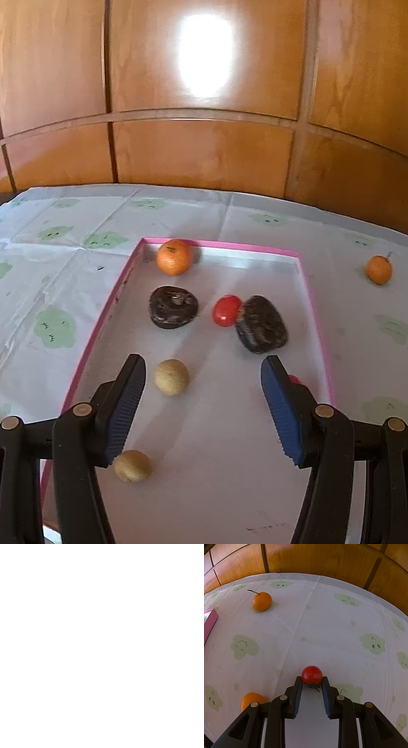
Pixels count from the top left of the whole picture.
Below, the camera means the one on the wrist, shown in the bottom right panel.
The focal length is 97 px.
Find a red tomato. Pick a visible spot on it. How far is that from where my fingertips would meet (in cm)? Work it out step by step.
Where the fingertips would meet: pixel (312, 680), depth ≈ 12.9 cm
Red tomato: pixel (312, 674), depth ≈ 10.9 cm
Forward = object depth − fingertip depth = 10.9 − 12.9 = -2.0 cm
Right of the fingertips ≈ -0.1 cm
Down from the fingertips ≈ -1.3 cm
Total distance = √(forward² + right² + down²) = √((-2.0)² + (-0.1)² + (-1.3)²) = 2.4 cm
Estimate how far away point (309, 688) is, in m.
0.122
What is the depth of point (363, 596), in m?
0.213
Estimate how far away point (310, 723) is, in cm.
10.4
